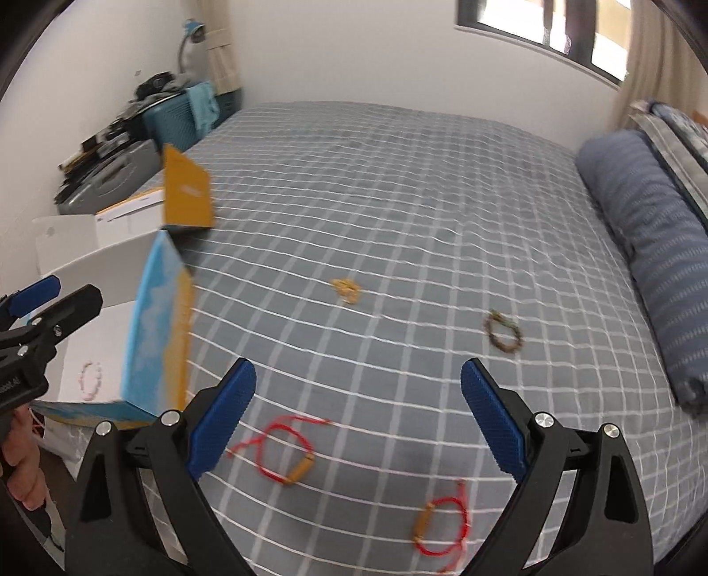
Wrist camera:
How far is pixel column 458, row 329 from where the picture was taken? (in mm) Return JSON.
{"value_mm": 335}
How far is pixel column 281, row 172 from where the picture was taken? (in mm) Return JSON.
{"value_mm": 654}
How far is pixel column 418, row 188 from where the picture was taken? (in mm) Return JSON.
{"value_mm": 593}
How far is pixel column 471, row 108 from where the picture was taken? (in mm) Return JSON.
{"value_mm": 828}
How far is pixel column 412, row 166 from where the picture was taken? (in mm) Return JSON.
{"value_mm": 667}
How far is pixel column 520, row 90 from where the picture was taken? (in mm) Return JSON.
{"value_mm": 693}
